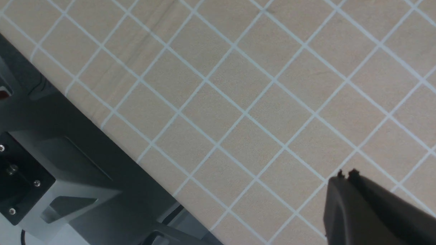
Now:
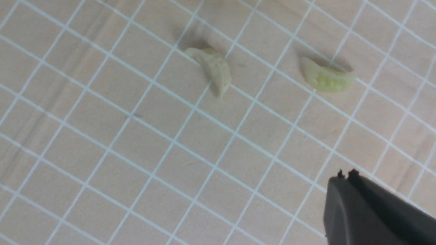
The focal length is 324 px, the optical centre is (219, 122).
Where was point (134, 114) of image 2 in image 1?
[266, 9]
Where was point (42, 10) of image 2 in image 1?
out of view
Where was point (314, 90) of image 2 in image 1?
out of view
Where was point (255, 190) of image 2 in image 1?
[389, 113]
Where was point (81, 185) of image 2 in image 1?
[201, 80]
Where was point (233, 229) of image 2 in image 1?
[354, 152]
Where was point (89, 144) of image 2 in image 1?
[214, 37]
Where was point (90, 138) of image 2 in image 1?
[216, 31]
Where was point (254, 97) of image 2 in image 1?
[414, 3]
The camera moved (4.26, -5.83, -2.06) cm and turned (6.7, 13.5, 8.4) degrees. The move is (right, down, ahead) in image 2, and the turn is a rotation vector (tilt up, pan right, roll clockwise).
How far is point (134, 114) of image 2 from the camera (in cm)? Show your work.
Same point in image 1: (266, 9)
Lens distortion: small
Without the rotation = (266, 9) rotated by (-6.7, -13.5, -8.4) degrees = (175, 50)
Disparity in y = 50 − 114 = -64 px
Pixels from centre = 50 − 122 = -72 px
Depth = (focal length × move down − pixels from centre × move ahead) / disparity = (324 × (-5.83) − (-72) × (-2.06)) / (-64) = (-1888.92 − 148.32) / (-64) = -2037.24 / (-64) = 31.8 cm
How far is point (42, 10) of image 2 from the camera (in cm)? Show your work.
Same point in image 1: out of view, so can't triangulate
Depth ≈ 32.1 cm
